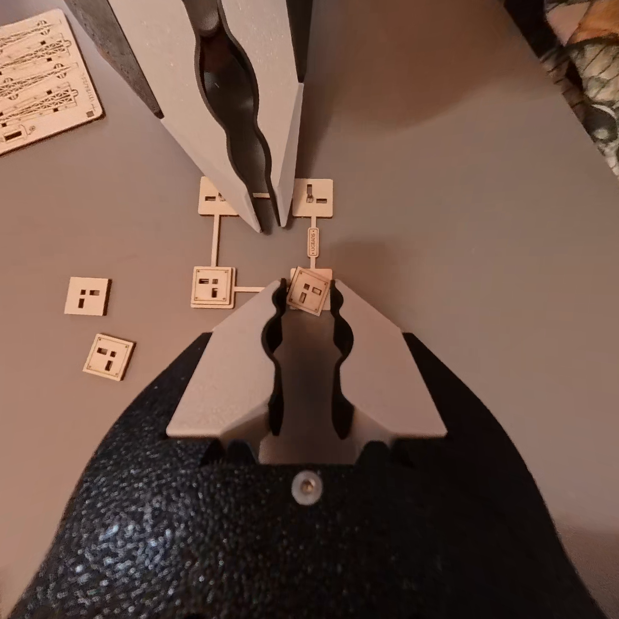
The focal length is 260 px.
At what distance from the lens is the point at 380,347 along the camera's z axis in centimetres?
8.9

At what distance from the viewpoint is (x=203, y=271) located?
0.513ft

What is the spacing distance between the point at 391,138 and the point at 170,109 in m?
0.13

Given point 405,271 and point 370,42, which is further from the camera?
point 370,42

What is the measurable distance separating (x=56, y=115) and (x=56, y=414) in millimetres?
191

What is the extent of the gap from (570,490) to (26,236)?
35.2 centimetres

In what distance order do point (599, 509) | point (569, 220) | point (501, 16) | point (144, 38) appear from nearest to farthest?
point (144, 38)
point (599, 509)
point (569, 220)
point (501, 16)

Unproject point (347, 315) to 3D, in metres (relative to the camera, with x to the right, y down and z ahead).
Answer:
(0.015, 0.002, 0.105)

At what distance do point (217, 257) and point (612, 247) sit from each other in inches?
9.74

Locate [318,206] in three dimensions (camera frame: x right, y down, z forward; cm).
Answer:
(0.6, -6.5, 16.4)

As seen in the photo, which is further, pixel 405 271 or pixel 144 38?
pixel 405 271

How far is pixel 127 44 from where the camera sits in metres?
0.10

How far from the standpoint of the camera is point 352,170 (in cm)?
17.0

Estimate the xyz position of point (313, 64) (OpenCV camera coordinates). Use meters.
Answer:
(0.003, -0.170, 0.180)

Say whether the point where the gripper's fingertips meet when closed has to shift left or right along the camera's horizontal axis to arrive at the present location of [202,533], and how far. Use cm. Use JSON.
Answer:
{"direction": "left", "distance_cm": 1.8}

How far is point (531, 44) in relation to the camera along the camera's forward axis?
0.19 metres

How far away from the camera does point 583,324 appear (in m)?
0.16

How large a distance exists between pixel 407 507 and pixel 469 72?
25.8 centimetres

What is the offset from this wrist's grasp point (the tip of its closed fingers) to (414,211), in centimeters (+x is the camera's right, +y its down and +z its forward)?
(6.7, -4.8, 1.4)

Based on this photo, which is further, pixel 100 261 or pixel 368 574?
pixel 100 261

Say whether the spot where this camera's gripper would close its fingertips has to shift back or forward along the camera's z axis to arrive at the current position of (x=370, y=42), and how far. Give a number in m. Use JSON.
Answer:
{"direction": "forward", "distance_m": 0.030}

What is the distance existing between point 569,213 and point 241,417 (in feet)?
0.75

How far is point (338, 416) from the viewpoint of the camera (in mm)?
78

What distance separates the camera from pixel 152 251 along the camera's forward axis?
162 millimetres

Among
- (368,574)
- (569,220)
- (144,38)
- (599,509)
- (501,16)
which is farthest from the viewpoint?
(501,16)

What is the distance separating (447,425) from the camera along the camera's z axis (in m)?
0.07

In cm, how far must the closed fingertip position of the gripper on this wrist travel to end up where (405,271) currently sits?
6.0
